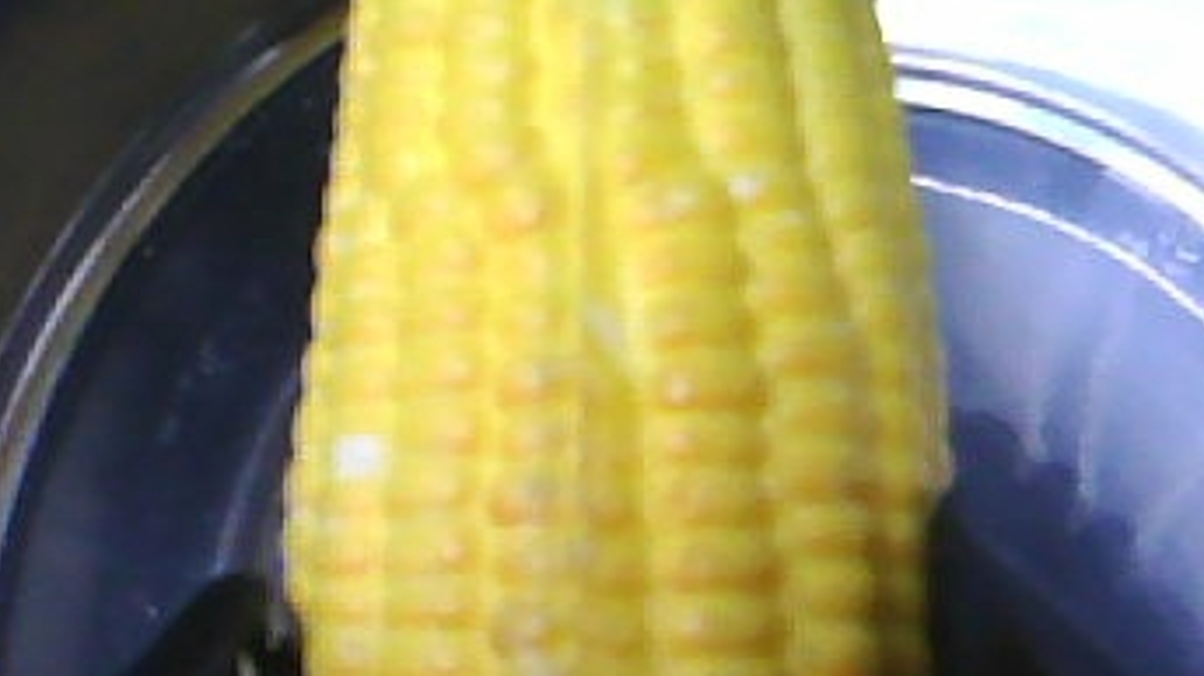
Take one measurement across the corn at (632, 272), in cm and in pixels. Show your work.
Physical size ≈ 3.8 cm
Edge pixels: (321, 283), (927, 263)
Size in the image = √((927 - 321)² + (283 - 263)²) = 606 px
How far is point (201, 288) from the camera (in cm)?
20.3
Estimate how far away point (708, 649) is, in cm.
8.9
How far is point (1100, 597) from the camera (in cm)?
18.2
